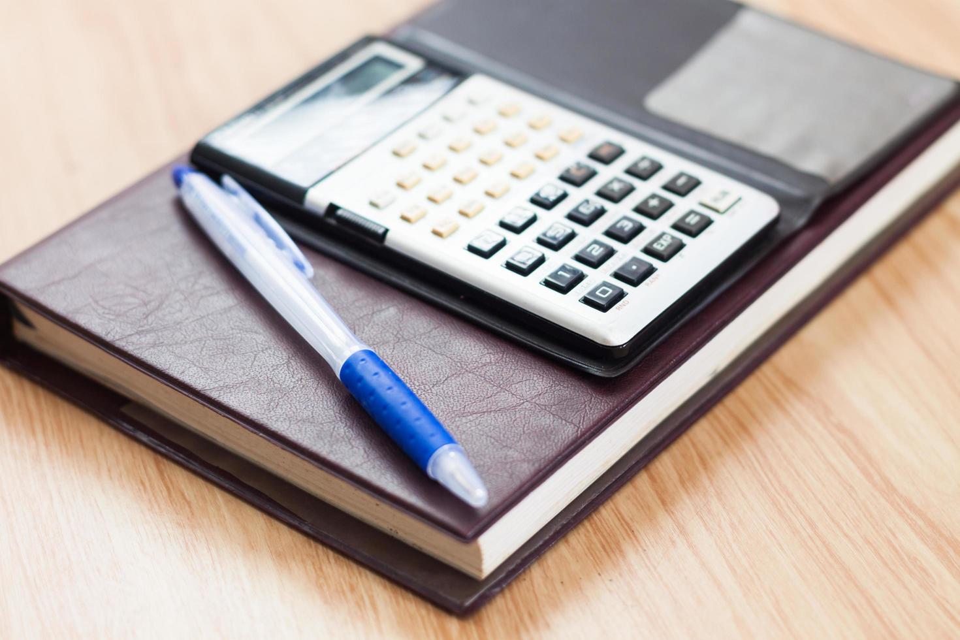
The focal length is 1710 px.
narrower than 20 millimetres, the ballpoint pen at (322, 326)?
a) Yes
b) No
a) Yes
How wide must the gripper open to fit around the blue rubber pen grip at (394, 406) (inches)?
0.4 inches
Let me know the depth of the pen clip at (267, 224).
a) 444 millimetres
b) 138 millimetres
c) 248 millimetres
a) 444 millimetres
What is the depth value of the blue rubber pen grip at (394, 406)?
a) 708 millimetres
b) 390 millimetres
b) 390 millimetres
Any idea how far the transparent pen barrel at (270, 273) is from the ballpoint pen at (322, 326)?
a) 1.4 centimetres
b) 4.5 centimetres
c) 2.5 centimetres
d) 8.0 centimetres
c) 2.5 centimetres
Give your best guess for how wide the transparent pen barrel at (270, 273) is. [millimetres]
11 millimetres
